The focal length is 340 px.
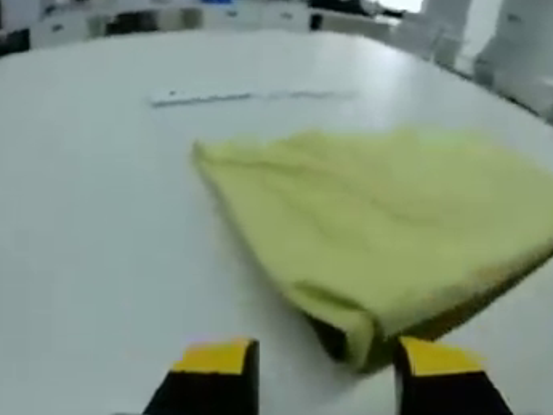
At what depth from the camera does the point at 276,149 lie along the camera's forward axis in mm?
292

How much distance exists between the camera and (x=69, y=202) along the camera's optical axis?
0.213 metres

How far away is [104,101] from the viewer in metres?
0.371

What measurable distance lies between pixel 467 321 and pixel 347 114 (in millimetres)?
291

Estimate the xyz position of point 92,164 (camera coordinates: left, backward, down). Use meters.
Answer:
(0.156, -0.256, -0.035)

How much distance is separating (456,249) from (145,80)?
1.451 ft

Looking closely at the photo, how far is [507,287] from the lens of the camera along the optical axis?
0.584 ft

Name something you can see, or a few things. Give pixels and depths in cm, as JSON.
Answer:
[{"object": "folded yellow garment", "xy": [401, 225], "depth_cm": 21.8}, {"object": "thin white strip", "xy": [249, 95], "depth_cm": 41.1}]

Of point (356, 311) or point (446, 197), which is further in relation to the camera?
point (446, 197)

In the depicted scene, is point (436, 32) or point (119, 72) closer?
point (119, 72)

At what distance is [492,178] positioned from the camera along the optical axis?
0.289 metres

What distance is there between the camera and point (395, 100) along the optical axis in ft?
1.540

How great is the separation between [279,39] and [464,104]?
1.608ft

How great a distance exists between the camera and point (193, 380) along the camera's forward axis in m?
0.086

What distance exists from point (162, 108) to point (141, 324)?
27.6 cm

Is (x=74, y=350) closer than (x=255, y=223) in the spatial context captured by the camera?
Yes

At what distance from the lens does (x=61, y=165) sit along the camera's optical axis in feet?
0.823

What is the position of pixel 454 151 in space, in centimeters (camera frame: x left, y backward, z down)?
(-18.9, -32.7, -6.0)
